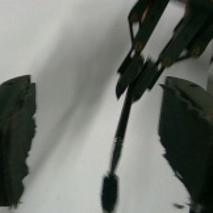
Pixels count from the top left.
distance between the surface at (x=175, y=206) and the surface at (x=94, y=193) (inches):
3.4
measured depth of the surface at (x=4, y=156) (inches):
2.8
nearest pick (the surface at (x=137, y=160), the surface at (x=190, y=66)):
surface at (x=137, y=160)
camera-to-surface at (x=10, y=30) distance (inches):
13.9
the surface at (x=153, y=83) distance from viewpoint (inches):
9.6
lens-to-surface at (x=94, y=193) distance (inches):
11.2
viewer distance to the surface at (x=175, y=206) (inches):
12.1
